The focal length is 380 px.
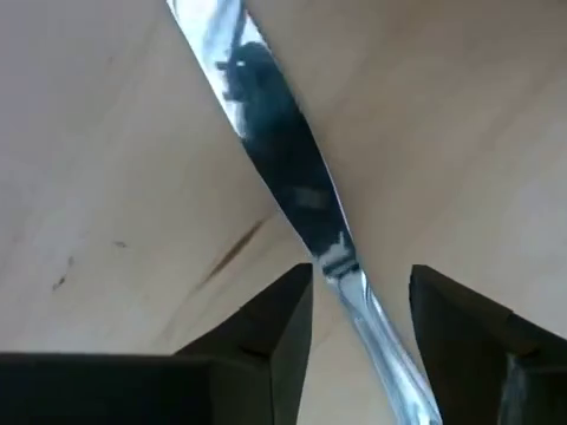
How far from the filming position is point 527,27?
0.333 feet

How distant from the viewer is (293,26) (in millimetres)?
101

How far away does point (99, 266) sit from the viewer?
0.12 meters

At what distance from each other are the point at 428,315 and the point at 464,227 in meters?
0.04

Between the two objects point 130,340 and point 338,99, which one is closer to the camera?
point 338,99

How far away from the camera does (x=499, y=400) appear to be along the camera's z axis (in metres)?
0.06

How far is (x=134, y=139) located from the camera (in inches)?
4.30

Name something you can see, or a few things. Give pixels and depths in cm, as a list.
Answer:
- silver table knife (288, 177): 11.3 cm

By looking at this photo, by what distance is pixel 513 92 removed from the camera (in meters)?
0.11

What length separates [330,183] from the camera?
11.3cm

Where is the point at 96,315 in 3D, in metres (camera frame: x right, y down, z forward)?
(-0.059, 0.033, 0.126)

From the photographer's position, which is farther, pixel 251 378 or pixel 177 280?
pixel 177 280

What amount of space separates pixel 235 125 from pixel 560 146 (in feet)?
0.33

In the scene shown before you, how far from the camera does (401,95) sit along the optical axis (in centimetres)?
10.7

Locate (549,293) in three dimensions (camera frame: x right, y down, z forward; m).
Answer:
(0.095, 0.029, 0.128)

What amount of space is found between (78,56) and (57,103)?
0.01 m

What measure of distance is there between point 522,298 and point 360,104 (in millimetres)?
90
